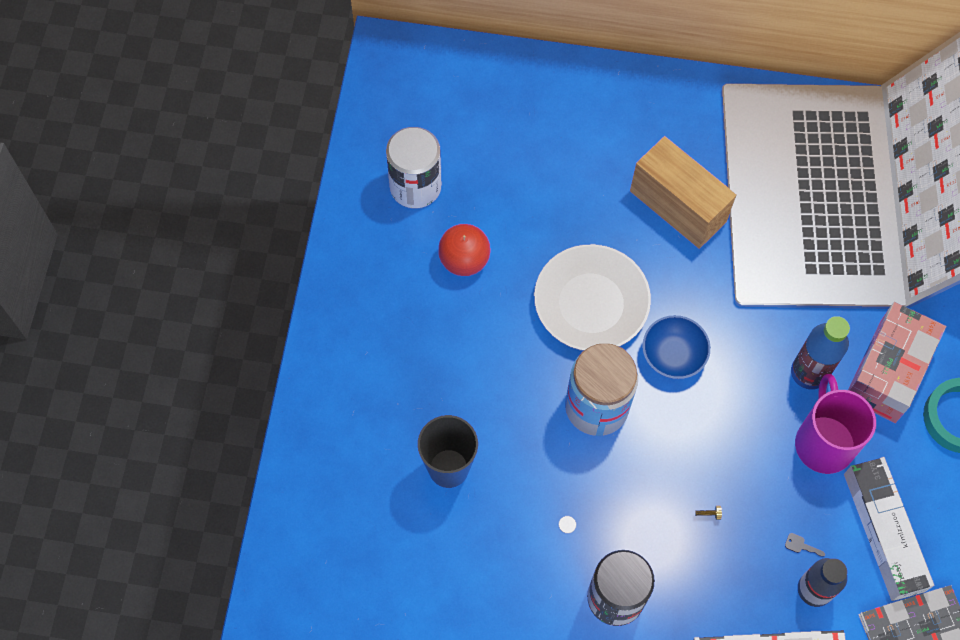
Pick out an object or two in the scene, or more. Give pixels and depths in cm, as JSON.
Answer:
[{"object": "box", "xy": [888, 529], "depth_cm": 183.8}, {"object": "block", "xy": [682, 192], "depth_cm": 197.4}]

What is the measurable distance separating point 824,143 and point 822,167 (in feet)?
0.131

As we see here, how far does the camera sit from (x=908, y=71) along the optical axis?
2079mm

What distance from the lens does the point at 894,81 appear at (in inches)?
82.76

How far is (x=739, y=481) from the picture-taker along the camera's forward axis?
1.903 m

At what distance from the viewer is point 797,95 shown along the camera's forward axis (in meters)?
2.118

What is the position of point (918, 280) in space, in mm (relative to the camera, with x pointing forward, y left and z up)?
(1977, -602, 54)

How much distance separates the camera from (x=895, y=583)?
1814 mm

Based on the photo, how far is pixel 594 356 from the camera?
1828 millimetres

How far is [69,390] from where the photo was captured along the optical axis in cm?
265.2

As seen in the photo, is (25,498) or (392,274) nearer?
(392,274)

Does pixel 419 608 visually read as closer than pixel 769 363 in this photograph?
Yes

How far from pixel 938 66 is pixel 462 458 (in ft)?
2.841

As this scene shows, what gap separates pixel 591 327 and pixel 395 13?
0.588 meters

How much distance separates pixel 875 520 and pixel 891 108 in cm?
62.6

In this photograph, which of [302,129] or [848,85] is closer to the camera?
[848,85]

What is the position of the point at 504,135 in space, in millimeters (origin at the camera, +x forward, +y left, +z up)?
(2101, -36, 269)

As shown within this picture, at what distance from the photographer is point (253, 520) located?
1877 mm
